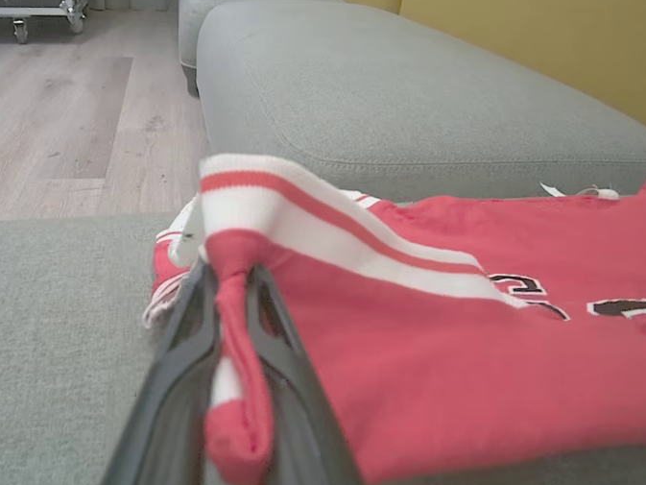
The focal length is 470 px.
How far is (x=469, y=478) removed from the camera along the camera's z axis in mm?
175

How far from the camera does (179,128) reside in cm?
137.8

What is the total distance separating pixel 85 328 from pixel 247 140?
1.552ft

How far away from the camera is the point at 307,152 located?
1.754 ft

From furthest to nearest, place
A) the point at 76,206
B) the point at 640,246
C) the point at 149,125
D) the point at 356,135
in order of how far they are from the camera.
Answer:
the point at 149,125 → the point at 76,206 → the point at 356,135 → the point at 640,246

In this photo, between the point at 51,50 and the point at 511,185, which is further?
the point at 51,50

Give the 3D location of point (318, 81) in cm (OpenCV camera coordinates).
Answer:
(-0.9, -22.9, 67.5)

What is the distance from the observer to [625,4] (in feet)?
2.66

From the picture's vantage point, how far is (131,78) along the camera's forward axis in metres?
1.73

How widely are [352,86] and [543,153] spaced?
0.24 meters

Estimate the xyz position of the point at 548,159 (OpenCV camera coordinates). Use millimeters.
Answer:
(254, -95, 594)

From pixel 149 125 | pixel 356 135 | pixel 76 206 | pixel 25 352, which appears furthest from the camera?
pixel 149 125

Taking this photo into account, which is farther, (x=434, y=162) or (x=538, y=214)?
(x=434, y=162)

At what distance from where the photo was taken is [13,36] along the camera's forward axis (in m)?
2.10

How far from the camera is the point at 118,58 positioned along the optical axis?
76.45 inches

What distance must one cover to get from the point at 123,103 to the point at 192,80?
0.28m

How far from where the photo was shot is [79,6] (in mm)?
2107

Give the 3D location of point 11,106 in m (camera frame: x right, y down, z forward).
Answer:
(-1.001, -0.448, 1.351)

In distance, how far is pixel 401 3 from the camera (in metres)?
1.50

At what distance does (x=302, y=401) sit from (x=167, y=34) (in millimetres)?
2751

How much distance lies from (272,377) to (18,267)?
0.765 ft

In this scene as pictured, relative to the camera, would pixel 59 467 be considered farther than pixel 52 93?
No

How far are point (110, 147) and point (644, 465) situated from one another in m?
1.27
